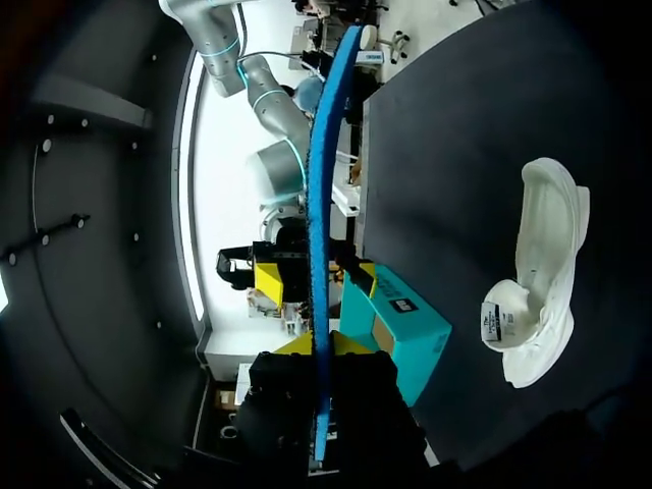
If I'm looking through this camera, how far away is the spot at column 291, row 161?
355 millimeters
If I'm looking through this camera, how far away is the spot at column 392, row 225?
645 millimeters
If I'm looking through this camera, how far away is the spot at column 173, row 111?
2001 millimeters
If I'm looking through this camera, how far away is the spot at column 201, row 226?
2883 millimeters
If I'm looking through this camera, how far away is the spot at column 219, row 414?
2208 millimeters
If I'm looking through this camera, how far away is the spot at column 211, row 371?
3000 millimeters
